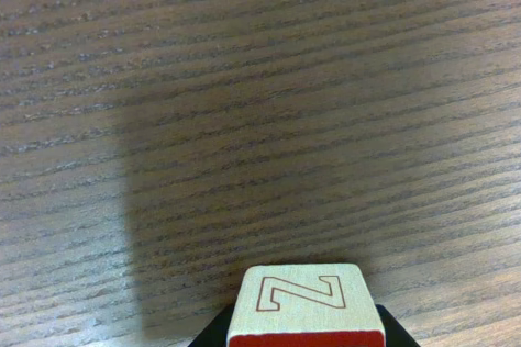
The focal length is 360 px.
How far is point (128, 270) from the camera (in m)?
0.088
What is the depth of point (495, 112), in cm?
9.4
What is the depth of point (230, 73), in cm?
8.1
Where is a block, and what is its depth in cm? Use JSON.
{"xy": [306, 335], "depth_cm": 6.5}
